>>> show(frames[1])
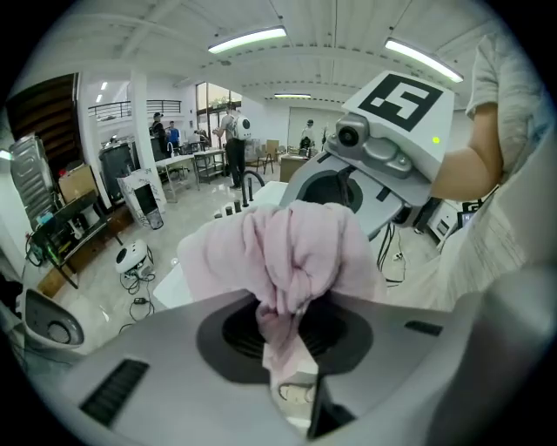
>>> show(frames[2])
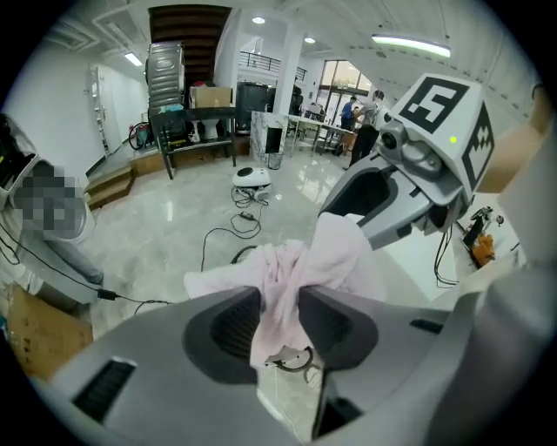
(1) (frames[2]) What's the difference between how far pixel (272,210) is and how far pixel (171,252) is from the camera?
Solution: about 0.52 metres
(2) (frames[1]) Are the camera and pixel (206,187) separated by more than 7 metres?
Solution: no
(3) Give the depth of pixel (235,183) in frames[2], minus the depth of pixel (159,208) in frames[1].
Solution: -0.44 metres
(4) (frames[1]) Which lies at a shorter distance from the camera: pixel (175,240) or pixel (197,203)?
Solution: pixel (175,240)
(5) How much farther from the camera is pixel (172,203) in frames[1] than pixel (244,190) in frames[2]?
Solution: 0.83 metres
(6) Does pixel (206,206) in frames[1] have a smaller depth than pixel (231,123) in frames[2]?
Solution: no
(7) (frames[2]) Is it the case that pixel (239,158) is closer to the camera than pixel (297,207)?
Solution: no
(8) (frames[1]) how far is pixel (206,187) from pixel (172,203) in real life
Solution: about 0.94 metres
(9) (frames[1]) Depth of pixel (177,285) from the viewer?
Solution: about 0.44 metres
